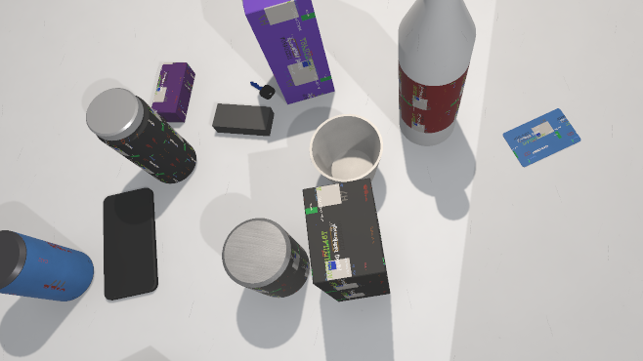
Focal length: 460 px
For this image, determine the depth of the bottle at (x=435, y=51). (in cm)
42.2 cm
For this image, determine the depth of the jar at (x=141, y=135). (in cm)
52.8 cm
For this image, determine the depth of the phone at (x=129, y=244). (in cm)
61.8 cm
For this image, determine the depth of pixel (x=284, y=85). (in cm)
61.7 cm
